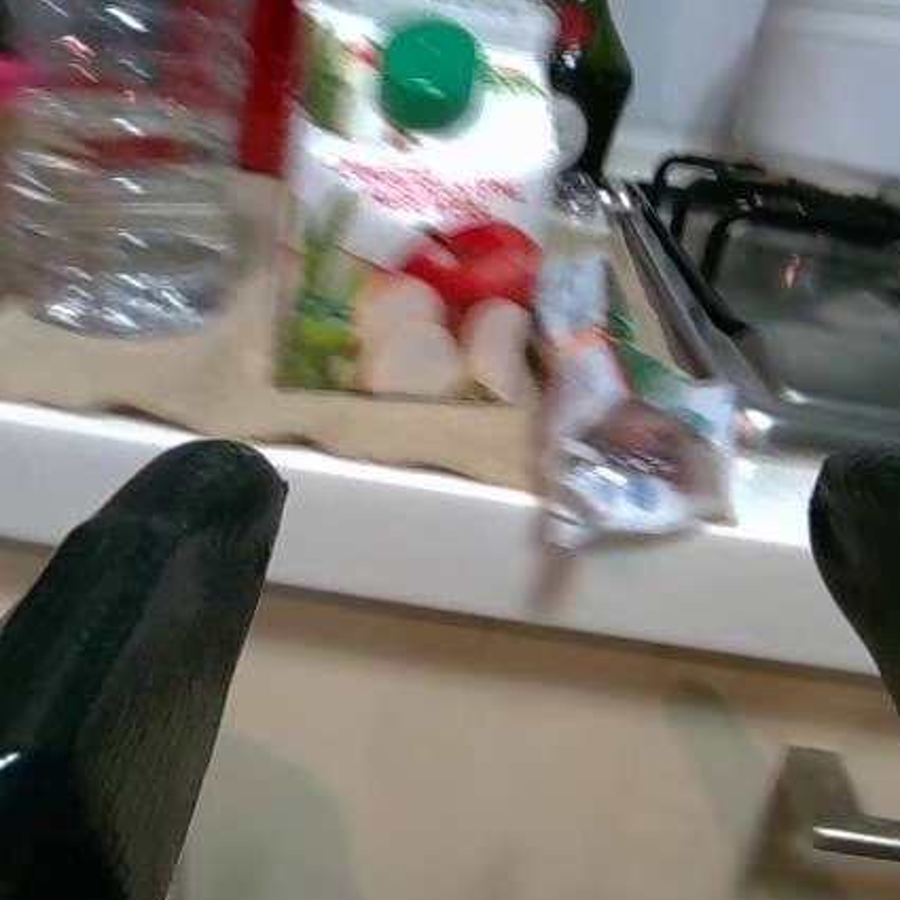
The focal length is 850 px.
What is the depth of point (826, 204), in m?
0.504
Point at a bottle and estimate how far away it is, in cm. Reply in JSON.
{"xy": [128, 22], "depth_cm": 22.0}
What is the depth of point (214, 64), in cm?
23.4
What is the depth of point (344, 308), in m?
0.221
